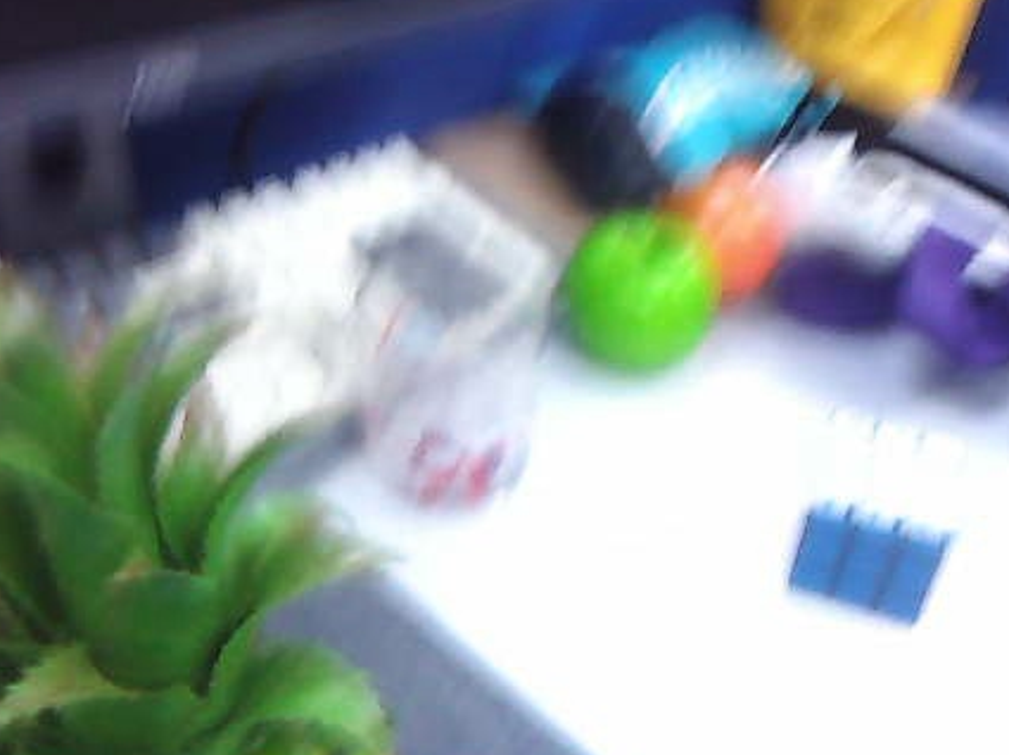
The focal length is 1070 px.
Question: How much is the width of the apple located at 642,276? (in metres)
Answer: Something like 0.078 metres.

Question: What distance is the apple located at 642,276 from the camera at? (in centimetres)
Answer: The apple located at 642,276 sits about 51.8 centimetres away.

